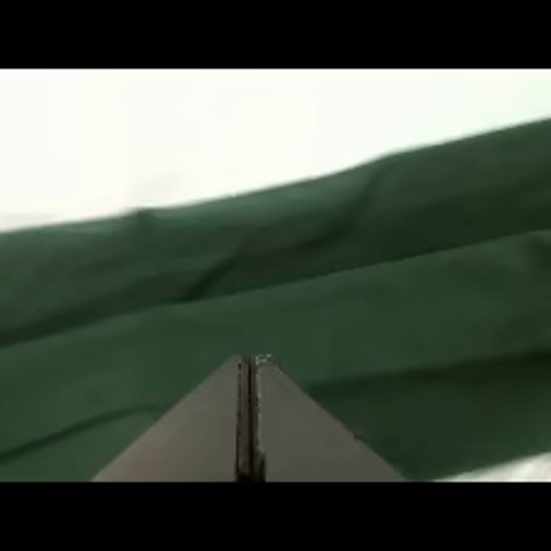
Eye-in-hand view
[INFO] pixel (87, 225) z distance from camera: 27.4 centimetres
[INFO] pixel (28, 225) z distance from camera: 26.1 centimetres
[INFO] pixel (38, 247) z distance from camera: 26.6 centimetres
